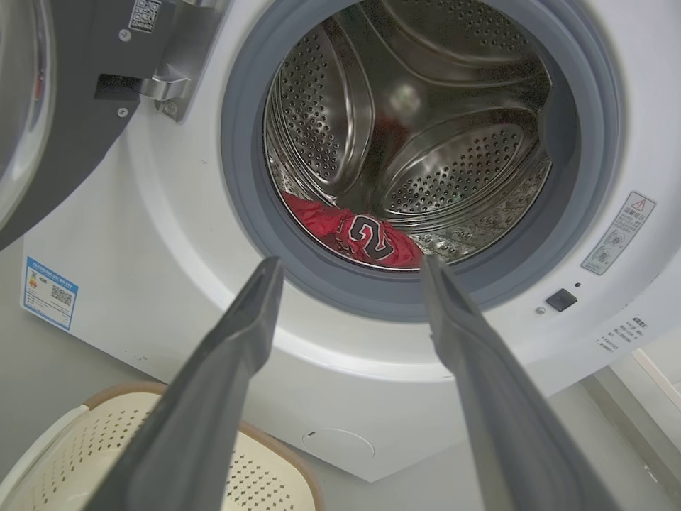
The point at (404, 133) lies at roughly 0.66 metres from the camera.
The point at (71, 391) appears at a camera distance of 0.49 metres.
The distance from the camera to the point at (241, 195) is 0.35 metres.
